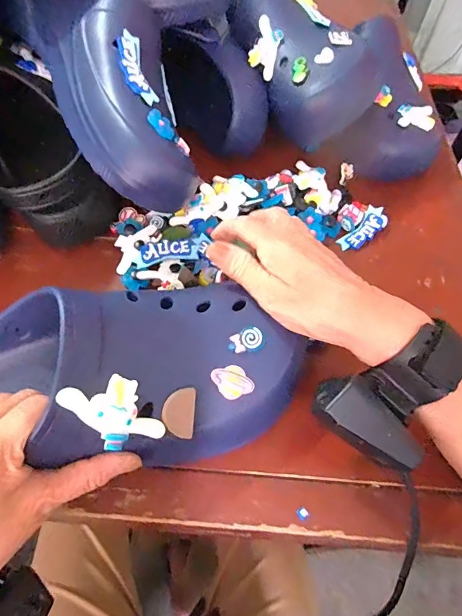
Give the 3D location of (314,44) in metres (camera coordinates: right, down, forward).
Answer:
(0.082, -0.261, 0.398)

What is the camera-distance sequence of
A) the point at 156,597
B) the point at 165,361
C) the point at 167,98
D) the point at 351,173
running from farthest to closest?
1. the point at 156,597
2. the point at 351,173
3. the point at 167,98
4. the point at 165,361

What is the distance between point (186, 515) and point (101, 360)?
0.123 metres

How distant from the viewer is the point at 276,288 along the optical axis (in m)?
0.260

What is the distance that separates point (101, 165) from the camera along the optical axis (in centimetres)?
32.1

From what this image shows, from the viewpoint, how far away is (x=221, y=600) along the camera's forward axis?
1.748 ft

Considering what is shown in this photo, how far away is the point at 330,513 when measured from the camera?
0.274m

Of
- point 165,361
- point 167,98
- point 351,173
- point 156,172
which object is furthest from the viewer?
point 351,173

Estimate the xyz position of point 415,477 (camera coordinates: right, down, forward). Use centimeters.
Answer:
(14.0, 12.9, 30.5)

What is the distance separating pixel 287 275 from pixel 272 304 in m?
0.022

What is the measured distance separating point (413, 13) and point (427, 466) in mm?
2479

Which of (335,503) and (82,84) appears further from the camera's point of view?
(82,84)

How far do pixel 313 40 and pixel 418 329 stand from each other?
32.2 centimetres

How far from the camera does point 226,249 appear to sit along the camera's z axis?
27.8cm

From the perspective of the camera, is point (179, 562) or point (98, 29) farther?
point (179, 562)

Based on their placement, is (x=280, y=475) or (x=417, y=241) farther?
(x=417, y=241)

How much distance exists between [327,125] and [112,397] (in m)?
0.325

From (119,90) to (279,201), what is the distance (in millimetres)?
178

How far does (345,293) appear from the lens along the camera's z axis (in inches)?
9.69

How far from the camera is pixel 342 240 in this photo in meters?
0.408

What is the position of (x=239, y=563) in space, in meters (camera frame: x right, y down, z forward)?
(0.012, 0.353, 0.555)

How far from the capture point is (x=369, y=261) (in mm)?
401

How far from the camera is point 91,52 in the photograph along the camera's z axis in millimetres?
335
